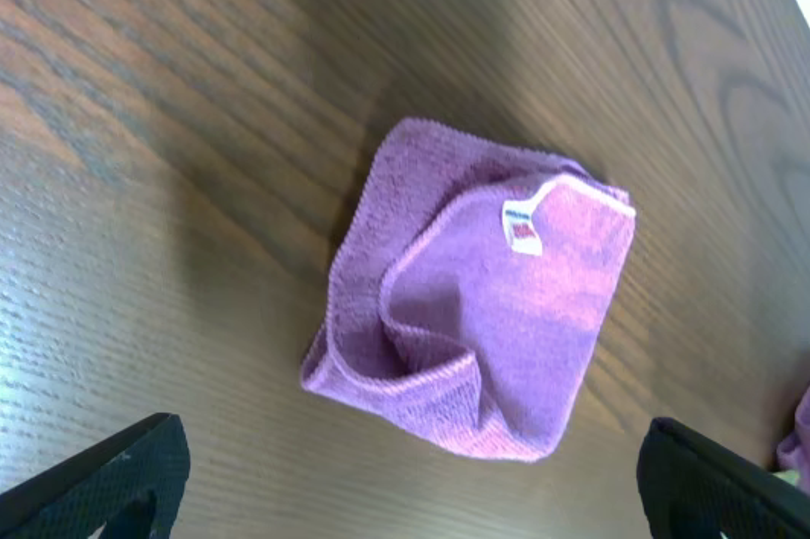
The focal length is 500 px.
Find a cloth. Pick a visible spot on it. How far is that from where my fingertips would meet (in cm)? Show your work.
Where the fingertips would meet: at (403, 441), depth ≈ 9.5 cm
Cloth: at (454, 346), depth ≈ 19.6 cm
Ahead = object depth - fingertip depth = 19.6 - 9.5 = 10.1 cm
Right of the fingertips ≈ 1.9 cm
Down from the fingertips ≈ -0.2 cm
Total distance = √(ahead² + right² + down²) = √(10.1² + 1.9² + (-0.2)²) = 10.3 cm
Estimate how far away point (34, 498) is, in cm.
6.2
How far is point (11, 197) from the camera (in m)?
0.152
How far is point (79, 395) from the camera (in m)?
0.169
